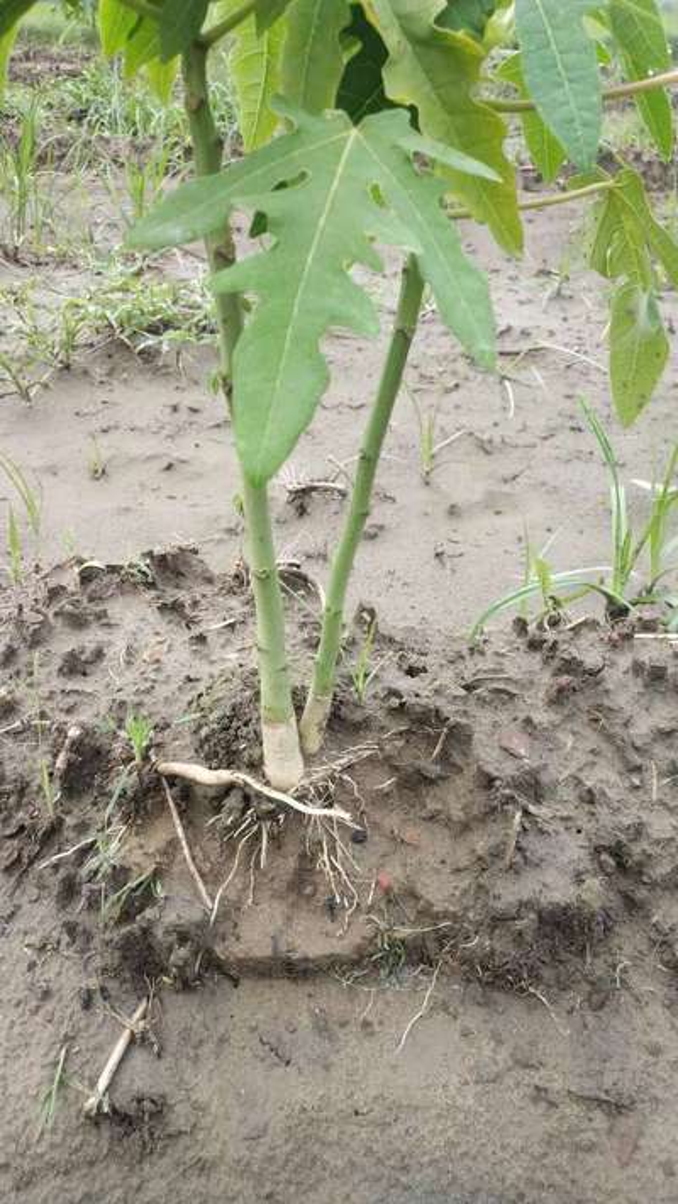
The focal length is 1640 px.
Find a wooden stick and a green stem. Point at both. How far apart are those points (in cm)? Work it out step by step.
Wooden stick: pixel (114, 1064), depth ~ 91.7 cm
Green stem: pixel (255, 496), depth ~ 86.3 cm
Gap in the image plane ~ 32.5 cm
Depth gap = 91.7 - 86.3 = 5.4 cm
Total distance = sqrt(gap in the image plane**2 + depth gap**2) = sqrt(32.5**2 + 5.4**2) = 32.9 cm
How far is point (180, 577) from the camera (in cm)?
122.6
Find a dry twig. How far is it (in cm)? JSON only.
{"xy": [185, 848], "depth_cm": 96.2}
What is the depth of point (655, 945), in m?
0.98
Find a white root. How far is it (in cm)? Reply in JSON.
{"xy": [250, 782], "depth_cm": 95.7}
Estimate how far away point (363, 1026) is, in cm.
94.7
